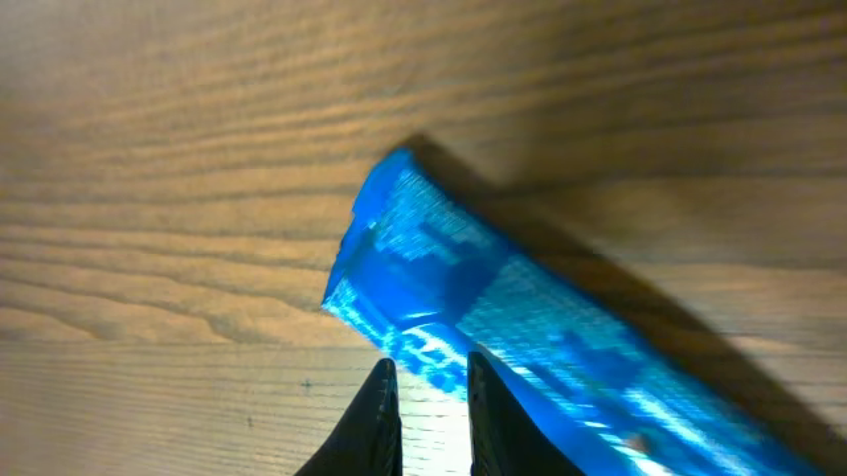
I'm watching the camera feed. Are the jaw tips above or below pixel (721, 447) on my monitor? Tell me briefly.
In the picture, the jaw tips are above pixel (721, 447).
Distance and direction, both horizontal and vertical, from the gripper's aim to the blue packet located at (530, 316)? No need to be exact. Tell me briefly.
Go 3cm to the right and 0cm up.
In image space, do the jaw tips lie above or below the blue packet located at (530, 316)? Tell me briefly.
The jaw tips appear below the blue packet located at (530, 316) in the frame.
